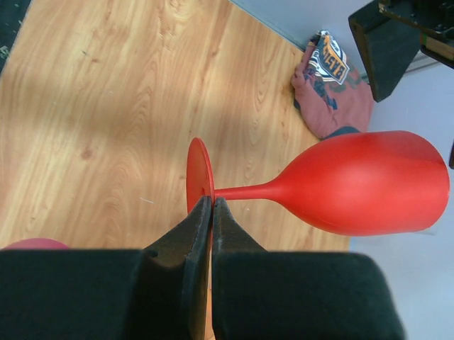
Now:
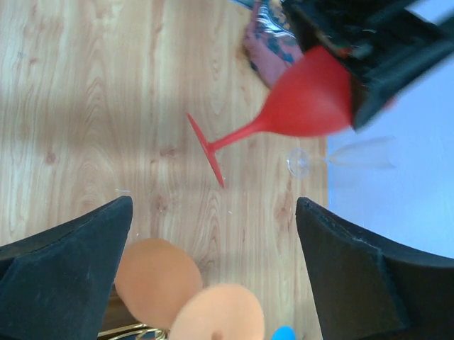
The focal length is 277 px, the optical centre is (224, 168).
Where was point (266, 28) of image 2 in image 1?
[315, 71]
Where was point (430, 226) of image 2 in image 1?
out of view
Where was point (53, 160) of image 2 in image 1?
[89, 156]
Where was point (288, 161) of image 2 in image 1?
hidden
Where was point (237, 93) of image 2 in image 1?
[276, 127]
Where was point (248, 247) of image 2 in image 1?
hidden
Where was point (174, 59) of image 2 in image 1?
[223, 84]
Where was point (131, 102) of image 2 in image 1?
[174, 116]
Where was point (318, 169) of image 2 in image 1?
hidden
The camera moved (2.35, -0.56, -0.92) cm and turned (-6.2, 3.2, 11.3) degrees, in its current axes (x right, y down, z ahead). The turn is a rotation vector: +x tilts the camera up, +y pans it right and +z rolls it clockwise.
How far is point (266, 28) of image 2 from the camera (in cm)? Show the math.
In image 1: (315, 71)
Lens distortion: small
With the camera's turn undone = (315, 71) rotated by (6.2, -3.2, -11.3) degrees = (278, 23)
Disparity in x = 278 - 266 = 12 px
Pixels from centre = 278 - 224 = 54 px
Depth = (focal length * move right - pixels from centre * move ahead) / disparity = (277 * 2.35 - 54 * (-0.92)) / 12 = (650.95 - (-49.68)) / 12 = 700.63 / 12 = 58.4 cm
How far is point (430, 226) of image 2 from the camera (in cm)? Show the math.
In image 1: out of view, so can't triangulate
Depth by eye: about 50.7 cm
